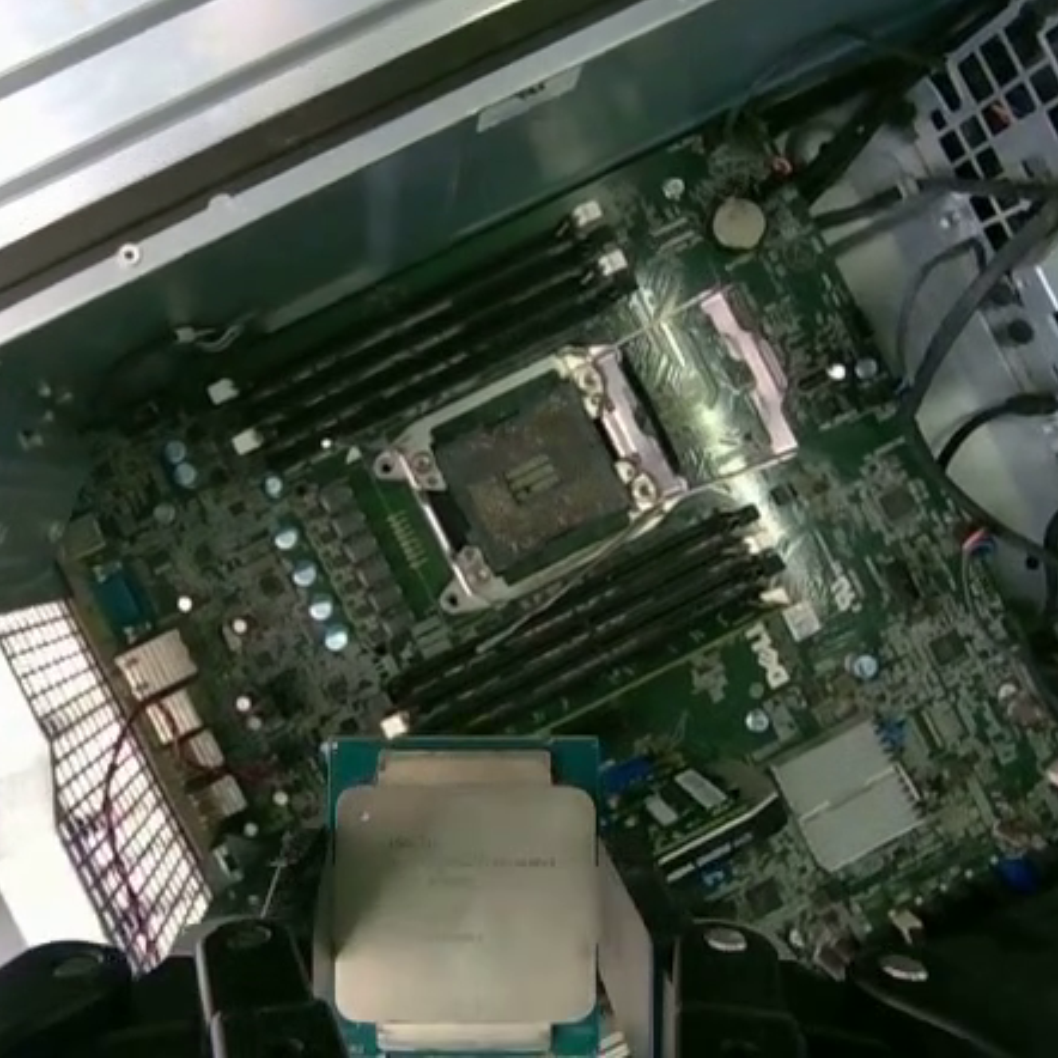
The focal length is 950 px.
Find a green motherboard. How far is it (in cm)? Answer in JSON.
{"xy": [757, 609], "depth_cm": 34.6}
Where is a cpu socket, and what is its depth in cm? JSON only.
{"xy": [544, 465], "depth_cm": 35.5}
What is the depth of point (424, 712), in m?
0.350
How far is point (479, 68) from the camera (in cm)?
20.9
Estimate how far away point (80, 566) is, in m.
0.337
